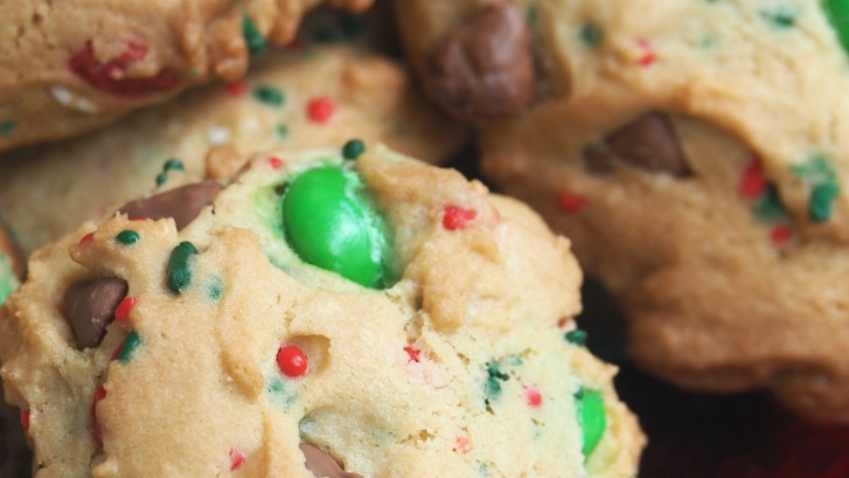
lens-to-round green candy at pixel (338, 226) distance (cm) = 17.2
far object the cookie at pixel (320, 445) vs the surface at (763, 77) = surface at (763, 77)
estimated 3D distance, the cookie at pixel (320, 445) to the round green candy at pixel (338, 226) (cm) = 2.1
the surface at (477, 109) depth value (cm) = 19.8
proximity winner the surface at (480, 15) vs the surface at (81, 345) = surface at (81, 345)
the surface at (81, 345) to the surface at (763, 77) dist (cm) = 7.7
